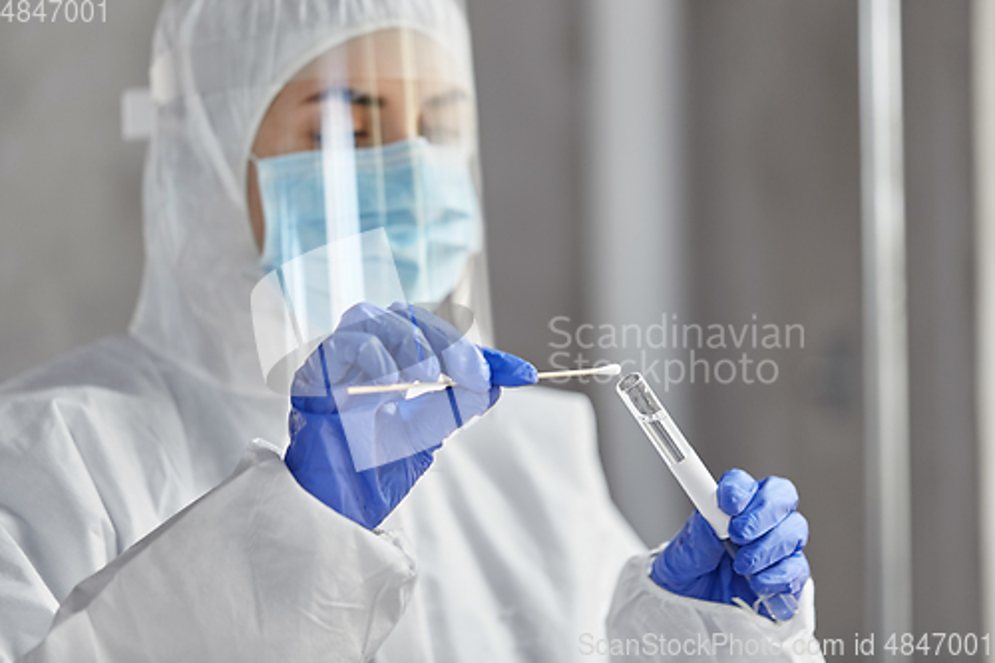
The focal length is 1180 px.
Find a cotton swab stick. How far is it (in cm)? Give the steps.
Position in the image: (450, 383)
Edges: (347, 391), (619, 369)
Size in the image = √((619 - 347)² + (391 - 369)²) = 273 px
Actual size ≈ 15.2 cm
Depth = focal length · actual size / size in the image = 1180 · 15.2 / 273 = 65.7 cm
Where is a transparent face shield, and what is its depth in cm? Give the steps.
Position in the image: (365, 196)
Edges: (285, 391), (412, 32)
Size in the image = √((412 - 285)² + (391 - 32)²) = 381 px
Actual size ≈ 23.4 cm
Depth = focal length · actual size / size in the image = 1180 · 23.4 / 381 = 72.5 cm
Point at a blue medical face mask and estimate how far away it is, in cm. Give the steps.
Position in the image: (377, 202)
Edges: (261, 192), (480, 227)
Size in the image = √((480 - 261)² + (227 - 192)²) = 222 px
Actual size ≈ 13.7 cm
Depth = focal length · actual size / size in the image = 1180 · 13.7 / 222 = 72.8 cm
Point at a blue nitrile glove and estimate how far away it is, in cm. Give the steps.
Position in the image: (387, 425)
Edges: (299, 482), (464, 339)
Size in the image = √((464 - 299)² + (482 - 339)²) = 218 px
Actual size ≈ 12.1 cm
Depth = focal length · actual size / size in the image = 1180 · 12.1 / 218 = 65.5 cm
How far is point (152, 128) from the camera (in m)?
0.821
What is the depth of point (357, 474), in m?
0.655
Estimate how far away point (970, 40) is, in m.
0.975
